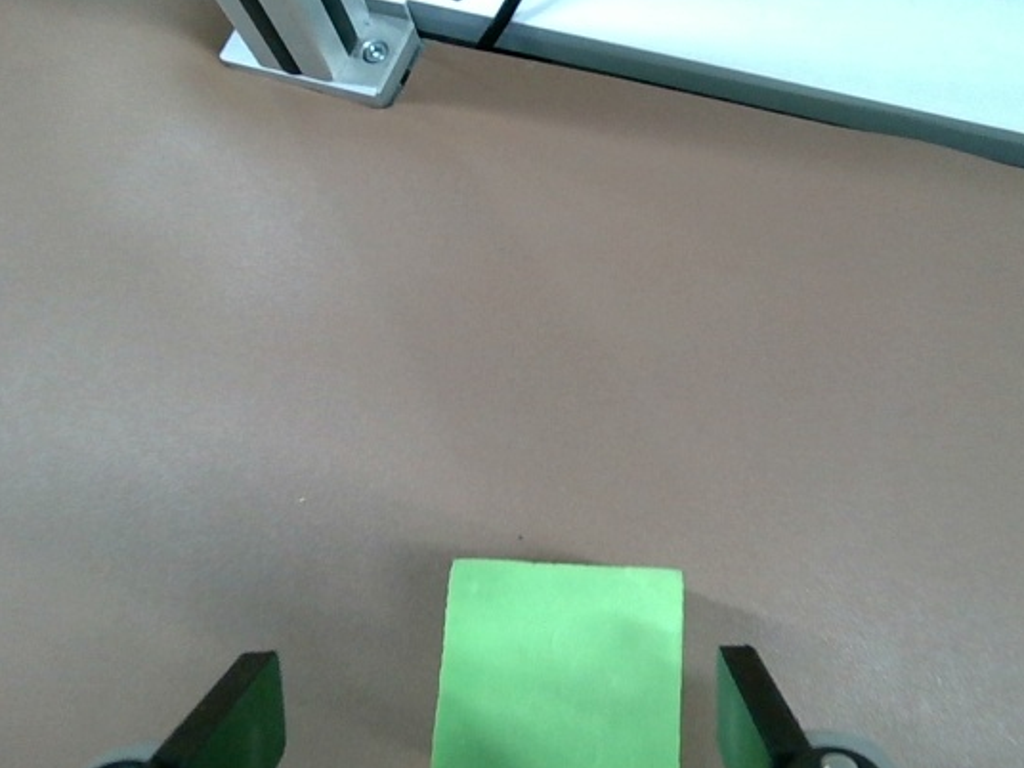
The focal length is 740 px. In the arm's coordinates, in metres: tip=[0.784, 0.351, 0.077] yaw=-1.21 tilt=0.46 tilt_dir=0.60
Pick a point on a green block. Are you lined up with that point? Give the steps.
Green block: at (558, 719)
Where the gripper would land: (511, 658)
Error right in the image ≈ 0.011 m
Error up in the image ≈ -0.013 m
Image right, in the arm's axes = (cos(yaw), sin(yaw)) = (cos(-1.21), sin(-1.21)) = (0.353, -0.936)
Image up, in the arm's axes = (-sin(yaw), cos(yaw)) = (0.936, 0.353)
Move = error right × image right + error up × image up = 0.011 × (0.353, -0.936) + (-0.013) × (0.936, 0.353) = (-0.008, -0.015) m
Goal = tip + move = (0.784, 0.351) + (-0.008, -0.015) = (0.776, 0.336) m
Length of the move = √((-0.008)² + (-0.015)²) = 0.017 m
Lined up (within 0.02 m)? 0.017 < 0.02, so yes
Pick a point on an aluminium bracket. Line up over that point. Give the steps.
Aluminium bracket: at (310, 25)
Where the gripper would land: (511, 658)
Error right in the image ≈ -0.085 m
Error up in the image ≈ 0.233 m
Image right, in the arm's axes = (cos(yaw), sin(yaw)) = (cos(-1.21), sin(-1.21)) = (0.353, -0.936)
Image up, in the arm's axes = (-sin(yaw), cos(yaw)) = (0.936, 0.353)
Move = error right × image right + error up × image up = -0.085 × (0.353, -0.936) + 0.233 × (0.936, 0.353) = (0.188, 0.162) m
Goal = tip + move = (0.784, 0.351) + (0.188, 0.162) = (0.972, 0.513) m
Length of the move = √(0.188² + 0.162²) = 0.248 m
Lined up before the move (within 0.02 m)? 0.248 ≥ 0.02, so no
